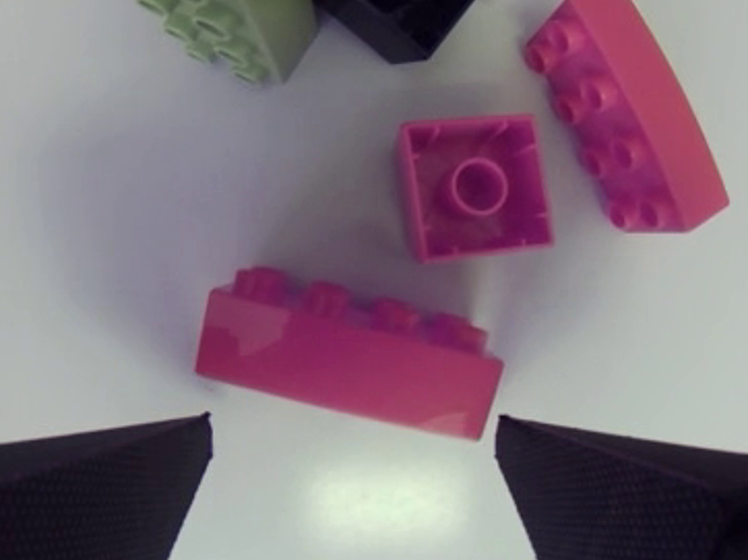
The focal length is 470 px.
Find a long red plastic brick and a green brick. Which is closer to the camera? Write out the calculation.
Long red plastic brick: pixel (381, 362), depth ~ 9.7 cm
Green brick: pixel (234, 3), depth ~ 6.9 cm
Compare the depths: 6.9 < 9.7
Closer: green brick
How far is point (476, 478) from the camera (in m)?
0.13
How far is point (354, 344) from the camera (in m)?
0.10
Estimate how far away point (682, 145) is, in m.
0.09
